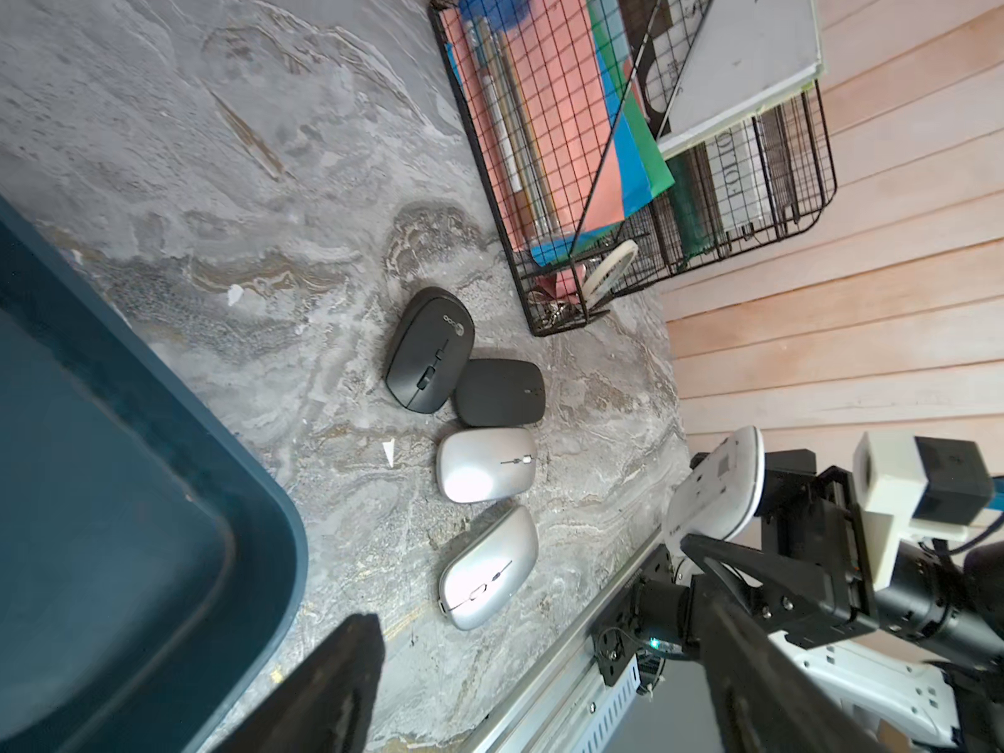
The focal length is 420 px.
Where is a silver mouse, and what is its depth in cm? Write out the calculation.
Location: (488, 571)
Edge pixels: (444, 613), (536, 531)
Span in the image = sqrt((536 - 444)**2 + (613 - 531)**2) = 123 px
Real span ~ 10.2 cm
Depth = focal length * real span / span in the image = 420 * 10.2 / 123 = 34.8 cm
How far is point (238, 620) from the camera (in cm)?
20.3
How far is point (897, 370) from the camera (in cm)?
58.1
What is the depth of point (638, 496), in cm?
57.6
